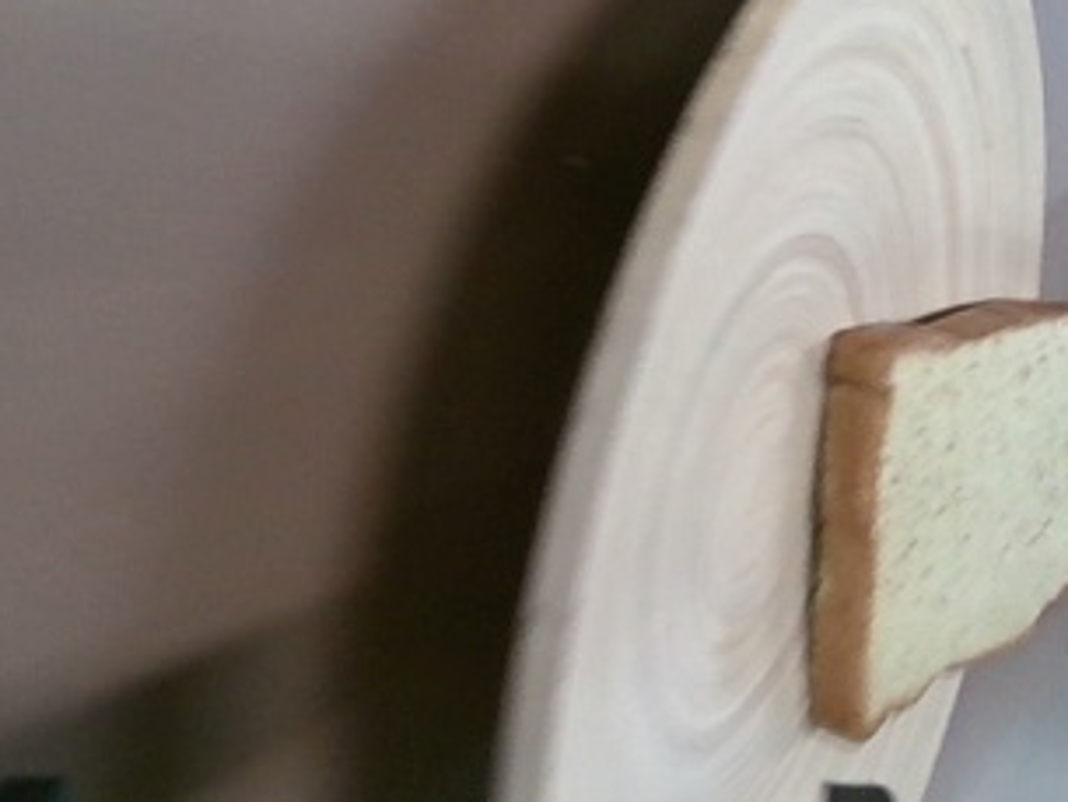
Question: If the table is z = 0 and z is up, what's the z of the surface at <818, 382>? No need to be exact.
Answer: 30 millimetres

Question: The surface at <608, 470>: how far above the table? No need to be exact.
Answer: 45 millimetres

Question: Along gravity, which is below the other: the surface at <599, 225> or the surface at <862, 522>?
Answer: the surface at <599, 225>

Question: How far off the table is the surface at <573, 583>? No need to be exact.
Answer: 45 millimetres

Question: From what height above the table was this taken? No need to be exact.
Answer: 132 millimetres

